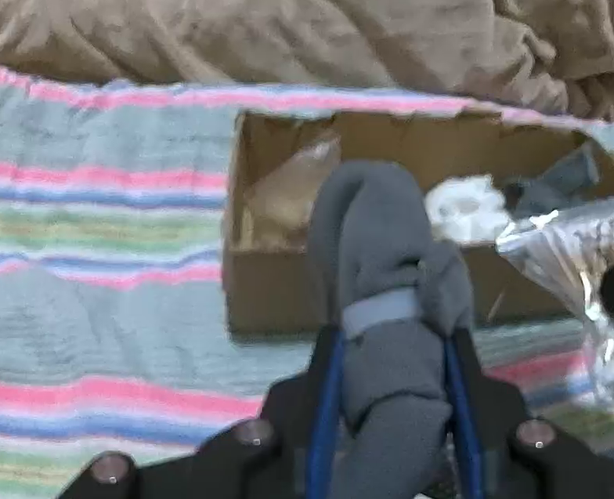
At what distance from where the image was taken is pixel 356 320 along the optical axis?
11.6 cm

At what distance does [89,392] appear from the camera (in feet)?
0.684

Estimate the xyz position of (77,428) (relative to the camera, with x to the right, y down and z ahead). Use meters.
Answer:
(-0.115, 0.086, 0.204)

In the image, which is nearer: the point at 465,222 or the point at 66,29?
the point at 465,222

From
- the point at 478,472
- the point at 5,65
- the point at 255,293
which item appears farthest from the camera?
the point at 5,65

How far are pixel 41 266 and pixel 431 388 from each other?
27.5 centimetres

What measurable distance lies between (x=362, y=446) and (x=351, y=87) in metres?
0.378

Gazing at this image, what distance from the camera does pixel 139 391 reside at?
211mm

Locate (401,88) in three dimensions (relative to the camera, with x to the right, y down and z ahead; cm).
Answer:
(8.5, -14.9, 42.1)

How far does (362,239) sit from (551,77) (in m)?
0.442

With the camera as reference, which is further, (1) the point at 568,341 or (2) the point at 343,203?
(1) the point at 568,341

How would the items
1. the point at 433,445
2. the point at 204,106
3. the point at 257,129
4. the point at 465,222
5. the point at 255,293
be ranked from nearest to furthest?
the point at 433,445
the point at 255,293
the point at 465,222
the point at 257,129
the point at 204,106

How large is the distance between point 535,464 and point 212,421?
17.1cm

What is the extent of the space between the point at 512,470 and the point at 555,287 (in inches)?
4.37

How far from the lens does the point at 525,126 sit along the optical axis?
0.305 m

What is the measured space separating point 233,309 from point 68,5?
0.368m

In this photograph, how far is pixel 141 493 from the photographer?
0.073 metres

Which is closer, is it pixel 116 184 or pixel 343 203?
pixel 343 203

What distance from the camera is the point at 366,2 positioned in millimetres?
387

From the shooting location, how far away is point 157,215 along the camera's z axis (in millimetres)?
322

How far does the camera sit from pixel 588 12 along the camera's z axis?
38.3 cm

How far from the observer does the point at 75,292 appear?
0.256m

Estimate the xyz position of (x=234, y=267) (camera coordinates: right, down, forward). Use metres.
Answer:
(-0.032, 0.008, 0.211)
